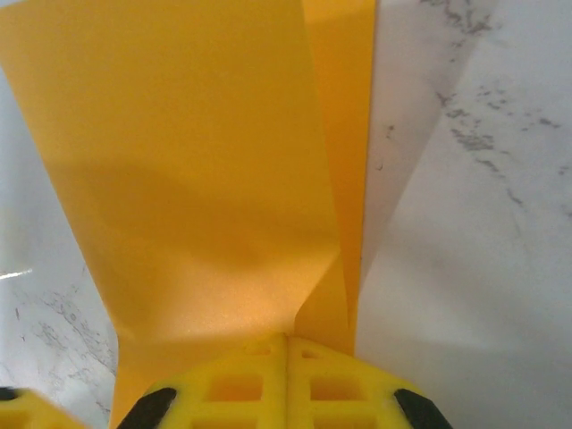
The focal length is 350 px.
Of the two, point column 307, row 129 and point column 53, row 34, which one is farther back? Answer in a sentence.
That would be point column 53, row 34.
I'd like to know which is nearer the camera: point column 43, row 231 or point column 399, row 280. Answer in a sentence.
Point column 399, row 280 is nearer the lens.
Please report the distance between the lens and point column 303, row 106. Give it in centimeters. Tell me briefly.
8 cm, roughly.
